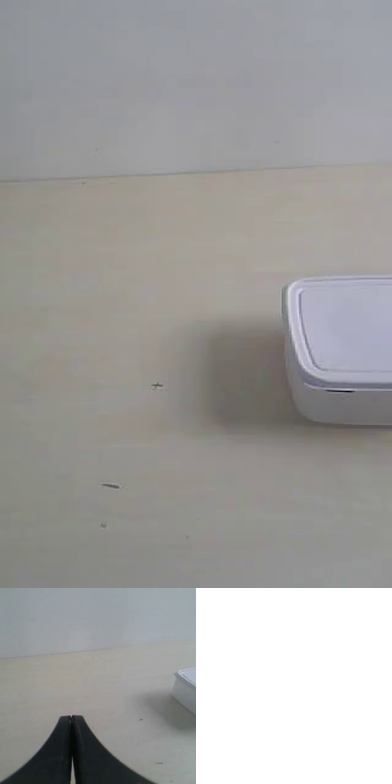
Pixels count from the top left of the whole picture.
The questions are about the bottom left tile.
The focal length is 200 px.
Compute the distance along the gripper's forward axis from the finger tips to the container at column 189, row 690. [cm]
Estimated 31.7cm.
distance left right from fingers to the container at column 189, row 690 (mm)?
Something like 269mm to the right.
